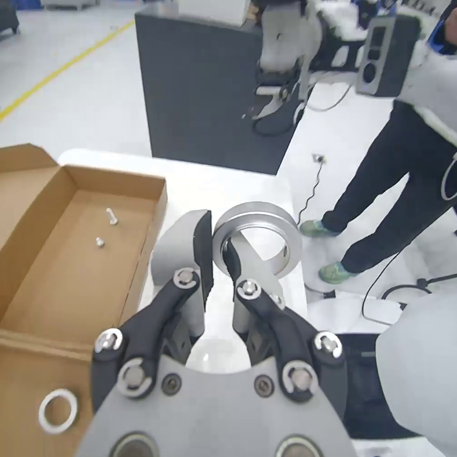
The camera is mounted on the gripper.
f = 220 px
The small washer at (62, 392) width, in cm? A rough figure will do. That'd be about 5 cm.
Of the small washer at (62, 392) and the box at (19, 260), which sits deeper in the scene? The box, I'd say.
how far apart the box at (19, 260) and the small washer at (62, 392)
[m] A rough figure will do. Best guess: 0.23 m.
